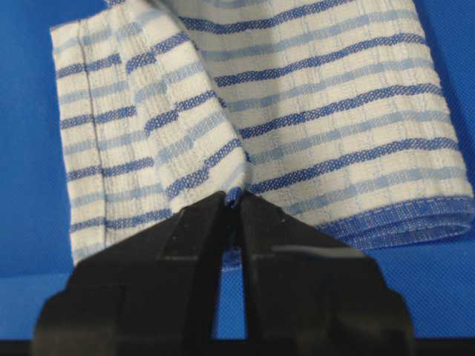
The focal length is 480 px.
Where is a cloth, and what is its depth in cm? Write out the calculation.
Position in the image: (306, 104)
Edges: (61, 132), (448, 115)
Size in the image = √((448 − 61)² + (132 − 115)²) = 387 px
Real size ≈ 17.7 cm
Depth = focal length × real size ÷ size in the image = 480 × 17.7 ÷ 387 = 22.0 cm
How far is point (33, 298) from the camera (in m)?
0.222
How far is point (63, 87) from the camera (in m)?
0.236
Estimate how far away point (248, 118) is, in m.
0.221
